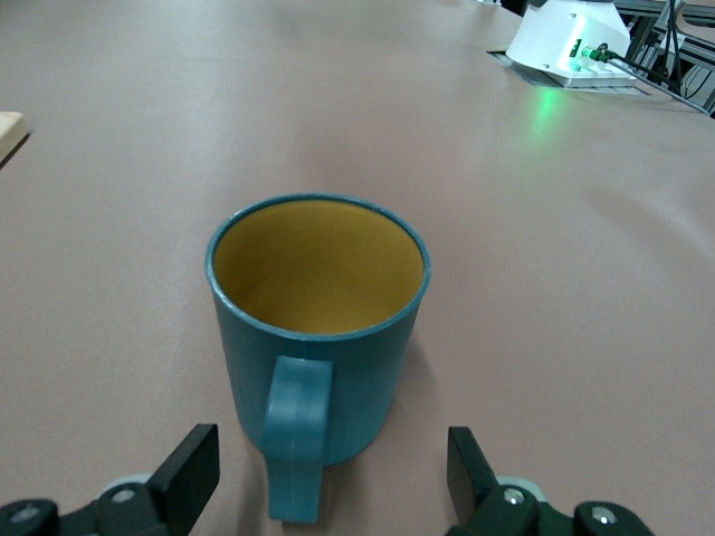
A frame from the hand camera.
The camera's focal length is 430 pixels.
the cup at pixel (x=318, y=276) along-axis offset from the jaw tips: 5.2 centimeters.
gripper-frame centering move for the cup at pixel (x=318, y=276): Left by 1.0 centimeters, up by 5.6 centimeters.
